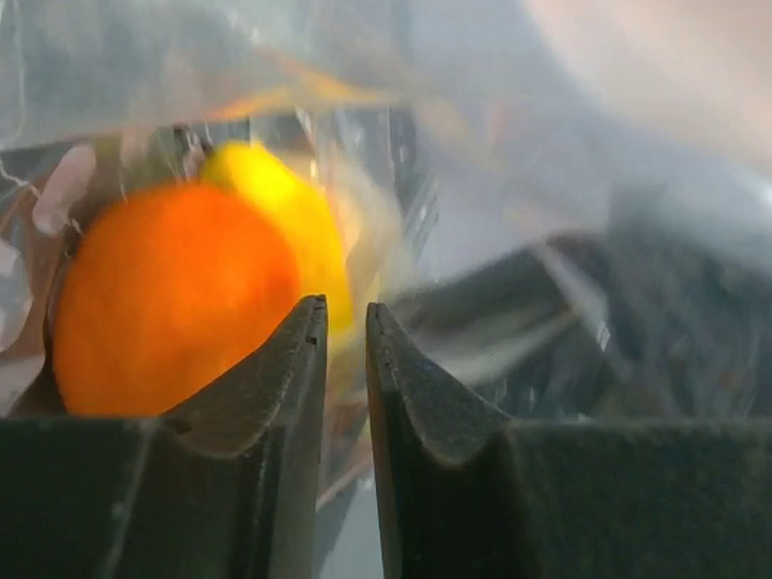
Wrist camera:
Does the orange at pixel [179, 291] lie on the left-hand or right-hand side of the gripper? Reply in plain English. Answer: Aligning the TCP with the orange at pixel [179, 291] requires a shift to the left.
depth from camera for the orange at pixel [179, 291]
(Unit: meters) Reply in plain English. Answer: From the lens, the orange at pixel [179, 291] is about 0.168 m away.
